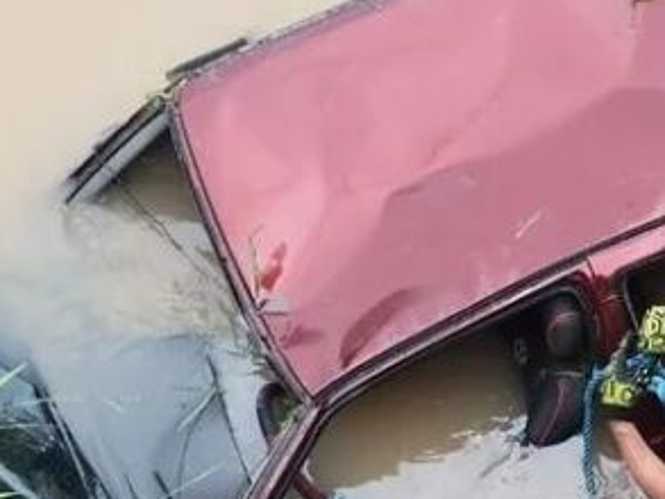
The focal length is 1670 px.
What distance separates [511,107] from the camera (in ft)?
14.3

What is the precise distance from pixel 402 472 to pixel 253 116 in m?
1.11

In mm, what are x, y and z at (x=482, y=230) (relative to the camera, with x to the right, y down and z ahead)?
(381, -49, 4247)

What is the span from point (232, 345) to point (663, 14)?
1462 millimetres

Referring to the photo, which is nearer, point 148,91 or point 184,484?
point 184,484

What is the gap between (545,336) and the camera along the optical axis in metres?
4.35

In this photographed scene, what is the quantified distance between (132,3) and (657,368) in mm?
2611

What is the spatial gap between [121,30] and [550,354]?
2.34m

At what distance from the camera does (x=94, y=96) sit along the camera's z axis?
5.91 meters

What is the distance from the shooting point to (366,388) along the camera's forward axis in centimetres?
422

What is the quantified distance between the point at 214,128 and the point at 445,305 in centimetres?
84

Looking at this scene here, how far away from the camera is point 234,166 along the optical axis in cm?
447

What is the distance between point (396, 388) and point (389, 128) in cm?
77

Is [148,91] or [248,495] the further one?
[148,91]

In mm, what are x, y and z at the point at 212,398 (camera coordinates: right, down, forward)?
(-315, 389, 4448)

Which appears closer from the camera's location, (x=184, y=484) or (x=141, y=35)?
(x=184, y=484)

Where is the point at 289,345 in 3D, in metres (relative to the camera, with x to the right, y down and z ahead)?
(-0.11, 0.24, 4.24)

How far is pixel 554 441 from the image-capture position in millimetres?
4683

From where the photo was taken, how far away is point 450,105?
172 inches

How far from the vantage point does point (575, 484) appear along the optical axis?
16.0 ft

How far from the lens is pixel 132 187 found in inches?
194
